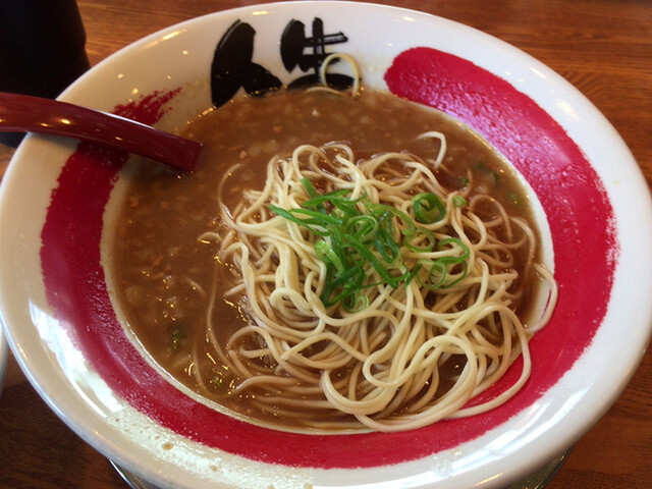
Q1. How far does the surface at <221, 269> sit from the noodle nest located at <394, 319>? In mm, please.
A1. Best guess: 64 mm.

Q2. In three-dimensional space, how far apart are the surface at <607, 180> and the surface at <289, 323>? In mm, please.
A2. Approximately 116 mm.

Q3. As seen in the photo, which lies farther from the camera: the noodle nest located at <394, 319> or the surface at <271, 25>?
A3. Probably the surface at <271, 25>.

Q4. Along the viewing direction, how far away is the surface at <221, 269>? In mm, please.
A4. Maybe 292 mm.

